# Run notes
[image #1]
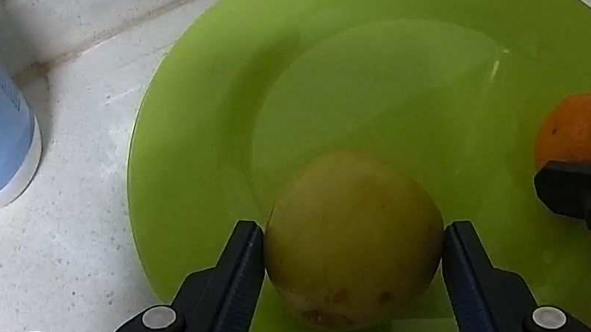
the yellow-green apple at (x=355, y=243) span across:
4 centimetres.
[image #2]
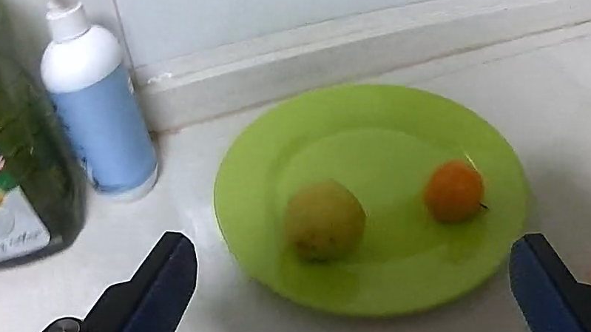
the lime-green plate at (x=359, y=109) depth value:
38 centimetres.
